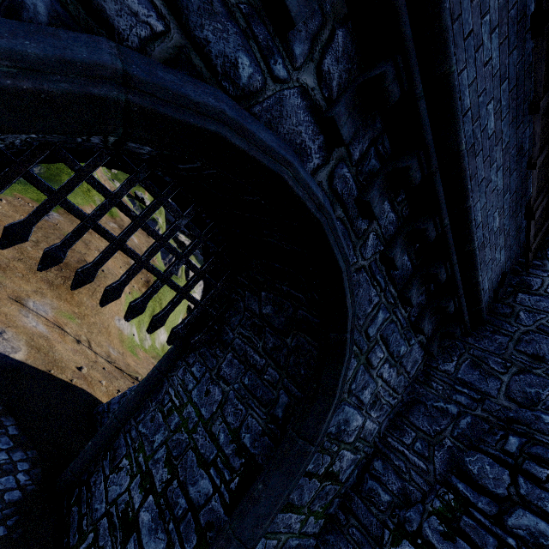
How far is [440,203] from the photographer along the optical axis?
3568mm

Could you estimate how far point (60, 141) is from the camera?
3.52 meters

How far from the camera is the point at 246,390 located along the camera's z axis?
5.00m

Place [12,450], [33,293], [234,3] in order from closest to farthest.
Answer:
[234,3] < [12,450] < [33,293]

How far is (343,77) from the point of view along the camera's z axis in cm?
265

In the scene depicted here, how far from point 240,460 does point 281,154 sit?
4.46 metres

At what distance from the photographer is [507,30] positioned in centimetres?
325

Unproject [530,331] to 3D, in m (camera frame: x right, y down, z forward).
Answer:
(5.02, 1.12, 5.38)

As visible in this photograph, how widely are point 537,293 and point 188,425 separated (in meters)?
7.56

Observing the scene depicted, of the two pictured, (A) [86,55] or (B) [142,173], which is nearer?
(A) [86,55]

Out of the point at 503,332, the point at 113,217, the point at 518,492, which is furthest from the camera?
the point at 113,217

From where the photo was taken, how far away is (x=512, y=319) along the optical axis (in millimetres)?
5660

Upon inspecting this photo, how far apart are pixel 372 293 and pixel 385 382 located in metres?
2.10

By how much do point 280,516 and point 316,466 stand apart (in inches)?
34.3

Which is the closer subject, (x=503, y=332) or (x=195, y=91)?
(x=195, y=91)

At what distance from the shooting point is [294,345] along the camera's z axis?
4.43 metres

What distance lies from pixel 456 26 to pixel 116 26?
3059 millimetres

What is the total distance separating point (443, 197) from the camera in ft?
11.6

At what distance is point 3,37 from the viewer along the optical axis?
1253mm

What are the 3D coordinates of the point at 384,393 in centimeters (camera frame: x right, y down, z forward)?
(207, 223, 516)

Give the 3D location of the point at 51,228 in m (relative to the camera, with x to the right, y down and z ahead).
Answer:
(-16.40, -3.37, 20.14)

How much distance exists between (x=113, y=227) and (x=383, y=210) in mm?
34760

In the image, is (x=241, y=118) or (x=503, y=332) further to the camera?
(x=503, y=332)
